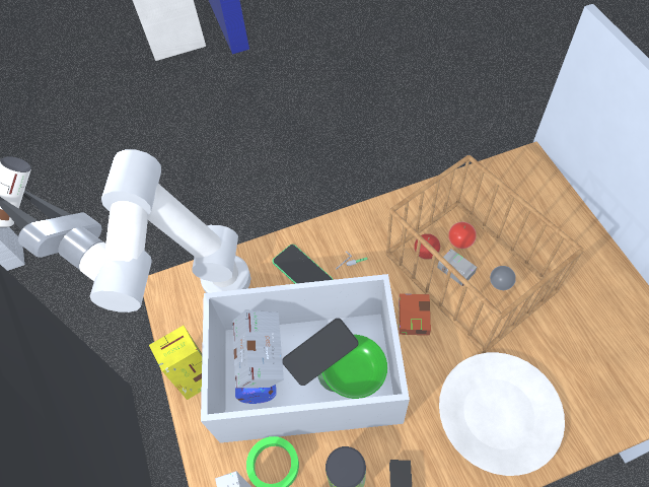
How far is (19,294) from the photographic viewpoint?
4.097ft

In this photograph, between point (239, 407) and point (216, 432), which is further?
point (239, 407)

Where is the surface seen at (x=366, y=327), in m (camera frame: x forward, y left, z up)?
(1.305, -0.095, -0.189)

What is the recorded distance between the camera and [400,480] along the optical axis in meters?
1.096

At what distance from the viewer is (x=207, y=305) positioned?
45.96 inches

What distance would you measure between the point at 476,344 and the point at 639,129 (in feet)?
1.836

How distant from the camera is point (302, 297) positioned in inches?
47.82

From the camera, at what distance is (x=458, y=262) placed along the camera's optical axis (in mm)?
1348

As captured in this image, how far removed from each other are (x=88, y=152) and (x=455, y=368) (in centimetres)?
187.4

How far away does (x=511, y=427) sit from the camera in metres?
1.173

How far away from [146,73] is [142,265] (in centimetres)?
188.9

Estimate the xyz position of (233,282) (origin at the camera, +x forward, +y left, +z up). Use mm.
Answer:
(1346, 211, -91)

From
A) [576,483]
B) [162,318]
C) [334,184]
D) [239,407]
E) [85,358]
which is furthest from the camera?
[334,184]

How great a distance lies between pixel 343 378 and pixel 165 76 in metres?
1.981

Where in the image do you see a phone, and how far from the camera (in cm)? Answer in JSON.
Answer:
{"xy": [319, 351], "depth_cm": 112.3}

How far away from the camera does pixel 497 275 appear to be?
1.303 meters

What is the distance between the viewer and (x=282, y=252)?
1414 mm

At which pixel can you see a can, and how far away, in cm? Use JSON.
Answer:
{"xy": [346, 468], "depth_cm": 104.8}

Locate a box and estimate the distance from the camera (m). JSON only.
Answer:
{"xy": [257, 349], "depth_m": 1.111}
